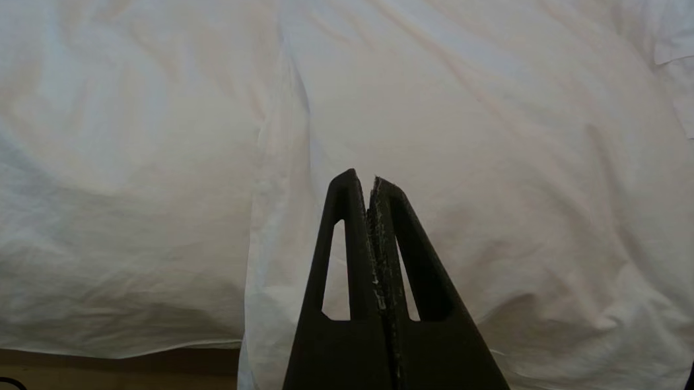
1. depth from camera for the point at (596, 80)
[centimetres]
36.5 cm
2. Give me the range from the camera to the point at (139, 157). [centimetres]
35.5 cm
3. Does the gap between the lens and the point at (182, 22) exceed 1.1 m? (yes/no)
no
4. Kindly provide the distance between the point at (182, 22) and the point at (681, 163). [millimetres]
509 mm
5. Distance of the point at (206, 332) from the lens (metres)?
0.402 m
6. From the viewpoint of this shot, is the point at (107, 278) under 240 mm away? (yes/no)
no
